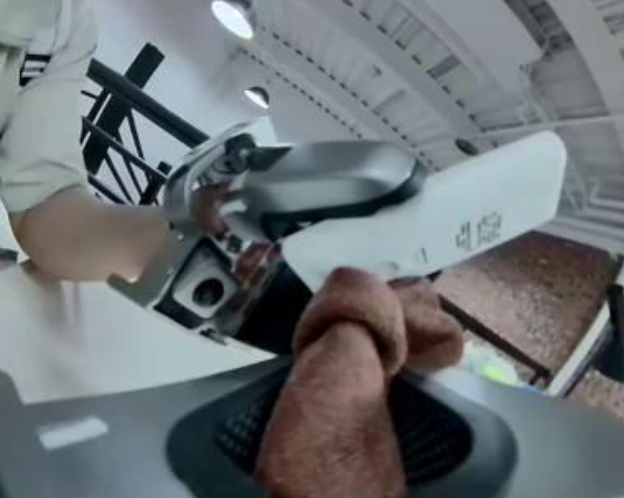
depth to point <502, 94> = 5.9ft
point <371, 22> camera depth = 6.8ft
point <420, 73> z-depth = 7.5ft
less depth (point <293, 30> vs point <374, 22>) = point <374, 22>
